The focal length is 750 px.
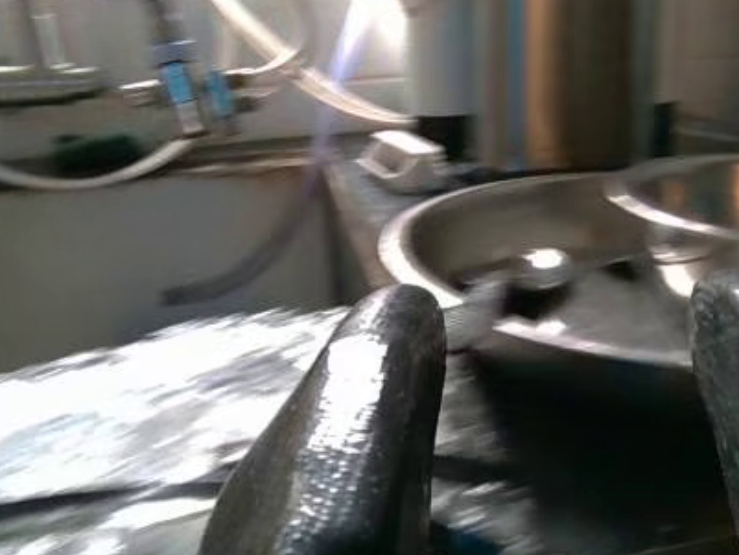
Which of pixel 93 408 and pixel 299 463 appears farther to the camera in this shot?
pixel 93 408

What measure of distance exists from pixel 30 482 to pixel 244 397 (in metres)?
0.05

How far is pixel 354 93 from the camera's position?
605 millimetres

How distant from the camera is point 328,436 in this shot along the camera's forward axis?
0.07m

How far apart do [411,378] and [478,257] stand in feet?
0.68

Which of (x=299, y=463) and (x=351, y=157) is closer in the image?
(x=299, y=463)

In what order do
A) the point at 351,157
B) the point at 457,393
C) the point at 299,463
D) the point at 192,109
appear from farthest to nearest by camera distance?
1. the point at 351,157
2. the point at 192,109
3. the point at 457,393
4. the point at 299,463

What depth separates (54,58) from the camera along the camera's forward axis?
0.57 metres

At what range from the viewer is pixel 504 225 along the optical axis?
0.29 meters

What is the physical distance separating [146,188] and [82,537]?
0.47 metres

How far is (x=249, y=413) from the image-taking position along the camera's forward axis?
0.17 meters

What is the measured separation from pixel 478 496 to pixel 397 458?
3.83 inches

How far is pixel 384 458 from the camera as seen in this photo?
63mm

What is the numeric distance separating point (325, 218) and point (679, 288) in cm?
39.6

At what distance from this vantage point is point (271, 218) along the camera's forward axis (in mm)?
598

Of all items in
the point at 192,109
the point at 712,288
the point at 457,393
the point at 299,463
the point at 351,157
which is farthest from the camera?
the point at 351,157

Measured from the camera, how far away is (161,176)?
0.58 meters

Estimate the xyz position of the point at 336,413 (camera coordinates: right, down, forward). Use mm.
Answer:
(-3, 12, 67)

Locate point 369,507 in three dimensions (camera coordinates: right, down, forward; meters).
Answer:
(0.000, 0.018, 0.059)

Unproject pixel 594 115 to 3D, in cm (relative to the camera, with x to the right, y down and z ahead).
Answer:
(12.6, -9.1, 40.3)

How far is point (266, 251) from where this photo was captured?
1.986ft

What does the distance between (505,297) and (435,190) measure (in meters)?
0.20

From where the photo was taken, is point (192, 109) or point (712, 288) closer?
point (712, 288)
